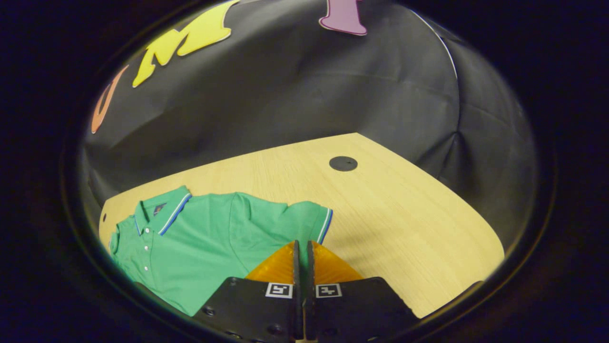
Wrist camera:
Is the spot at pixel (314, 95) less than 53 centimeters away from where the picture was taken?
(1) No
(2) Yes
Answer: 2
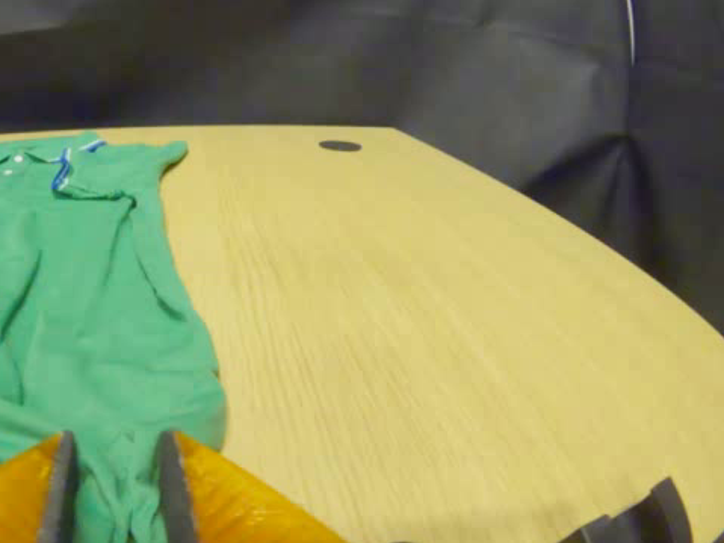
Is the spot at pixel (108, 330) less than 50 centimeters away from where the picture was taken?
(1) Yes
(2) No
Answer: 1
